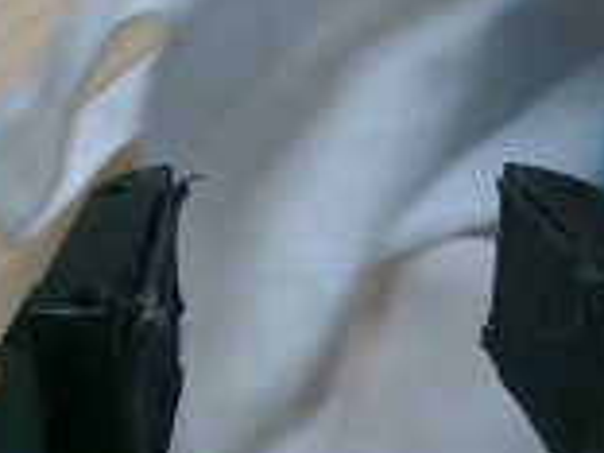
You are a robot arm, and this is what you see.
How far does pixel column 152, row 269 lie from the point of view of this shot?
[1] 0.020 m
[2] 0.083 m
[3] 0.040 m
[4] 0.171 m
[2] 0.083 m
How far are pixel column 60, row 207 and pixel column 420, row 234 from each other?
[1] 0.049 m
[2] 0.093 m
[2] 0.093 m
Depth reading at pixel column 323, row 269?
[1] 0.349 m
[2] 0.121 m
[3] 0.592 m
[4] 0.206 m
[4] 0.206 m
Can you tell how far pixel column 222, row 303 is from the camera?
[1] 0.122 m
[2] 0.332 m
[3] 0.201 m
[3] 0.201 m
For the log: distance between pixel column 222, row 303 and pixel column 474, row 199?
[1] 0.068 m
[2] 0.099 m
[1] 0.068 m
